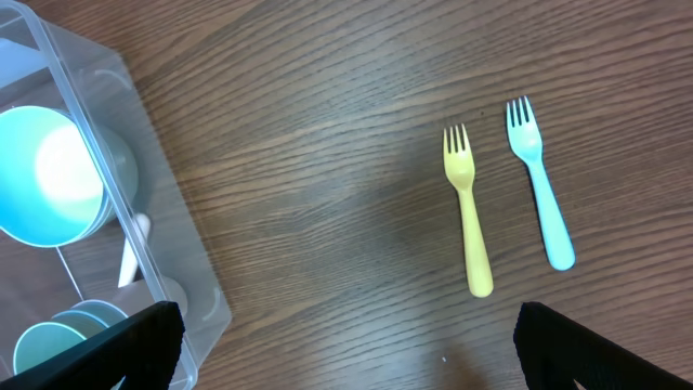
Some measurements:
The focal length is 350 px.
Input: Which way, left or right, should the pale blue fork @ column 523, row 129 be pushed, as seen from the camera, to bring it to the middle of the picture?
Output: Left
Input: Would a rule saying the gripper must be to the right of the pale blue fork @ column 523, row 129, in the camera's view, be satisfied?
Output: No
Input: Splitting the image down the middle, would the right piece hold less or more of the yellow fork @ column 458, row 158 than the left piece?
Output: More
